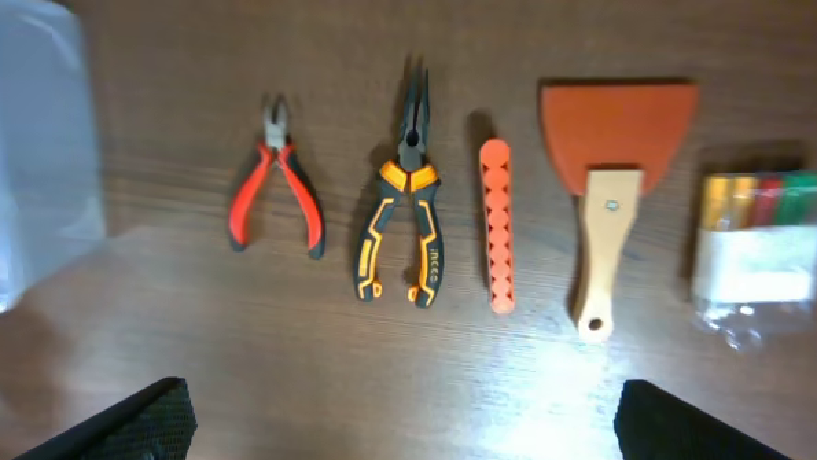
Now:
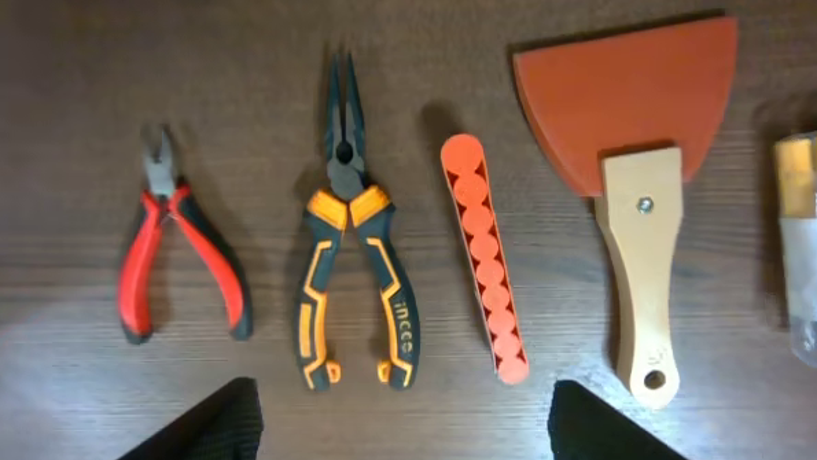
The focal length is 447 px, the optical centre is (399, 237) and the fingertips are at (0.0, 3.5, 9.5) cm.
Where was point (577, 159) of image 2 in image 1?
[572, 168]
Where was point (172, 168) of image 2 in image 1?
[284, 129]
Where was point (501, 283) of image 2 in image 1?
[505, 244]
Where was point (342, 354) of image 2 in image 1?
[383, 278]
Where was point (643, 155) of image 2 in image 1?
[617, 172]
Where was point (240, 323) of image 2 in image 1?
[316, 247]
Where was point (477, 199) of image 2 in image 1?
[499, 185]
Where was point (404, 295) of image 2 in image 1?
[437, 243]
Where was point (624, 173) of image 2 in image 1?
[601, 182]
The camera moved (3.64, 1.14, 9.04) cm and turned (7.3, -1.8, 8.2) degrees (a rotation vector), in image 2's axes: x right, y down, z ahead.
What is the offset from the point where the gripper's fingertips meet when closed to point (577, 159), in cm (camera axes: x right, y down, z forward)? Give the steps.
In image 1: (572, 168)
Lens distortion: small
Corrected for the turn = (572, 168) rotated by (-7.3, 1.8, -8.2) degrees = (578, 200)
Shift in y = 200 - 159 = 41 px
Pixels from centre = 200 - 237 = -37 px
Depth = (focal length × move down - pixels from centre × move ahead) / shift = (447 × 1.14 - (-37) × 9.04) / 41 = (509.58 - (-334.48)) / 41 = 844.06 / 41 = 20.6 cm
Right of the camera = (x - centre x) × depth / focal length = (577 - 399) × 20.6 / 447 = 8.2 cm
Down from the camera = (y - centre y) × depth / focal length = (159 - 237) × 20.6 / 447 = -3.6 cm
From the fingertips = (right, down, depth) - fingertips = (8.2, -3.6, 20.6) - (0.0, 3.5, 9.5) = (8.2, -7.1, 11.1) cm
Would the fingertips close on that exact spot? no
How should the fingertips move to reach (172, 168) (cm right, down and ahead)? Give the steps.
In image 1: (284, 129)
Lens distortion: small
Corrected for the turn = (284, 129) rotated by (-7.3, 1.8, -8.2) degrees = (291, 204)
Shift in x = 291 - 172 = 119 px
Pixels from centre = 291 - 399 = -108 px
Depth = (focal length × move right - pixels from centre × move ahead) / shift = (447 × 3.64 - (-108) × 9.04) / 119 = (1627.08 - (-976.32)) / 119 = 2603.4 / 119 = 21.9 cm
Right of the camera = (x - centre x) × depth / focal length = (172 - 399) × 21.9 / 447 = -11.1 cm
Down from the camera = (y - centre y) × depth / focal length = (168 - 237) × 21.9 / 447 = -3.4 cm
From the fingertips = (right, down, depth) - fingertips = (-11.1, -3.4, 21.9) - (0.0, 3.5, 9.5) = (-11.1, -6.9, 12.4) cm
Would the fingertips close on that exact spot? no
